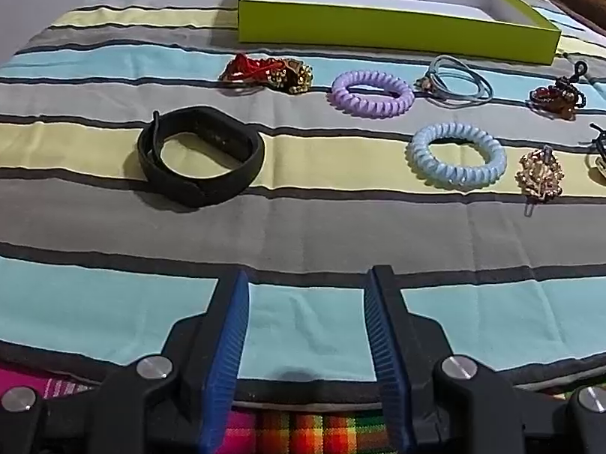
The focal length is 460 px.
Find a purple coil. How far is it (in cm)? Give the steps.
Position in the image: (371, 93)
Edge pixels: (328, 94), (415, 94)
Apparent size = 415 − 328 = 87 px
True size ≈ 5.7 cm
Depth = focal length × true size / apparent size = 460 × 5.7 / 87 = 30.1 cm
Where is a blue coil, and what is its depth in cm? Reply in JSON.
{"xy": [456, 153], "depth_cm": 24.9}
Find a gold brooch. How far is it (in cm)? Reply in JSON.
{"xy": [539, 171], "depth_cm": 23.8}
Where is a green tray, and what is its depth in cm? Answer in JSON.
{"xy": [397, 31], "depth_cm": 34.6}
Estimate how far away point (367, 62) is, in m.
0.334
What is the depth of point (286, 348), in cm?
14.6
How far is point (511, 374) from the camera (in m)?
0.134
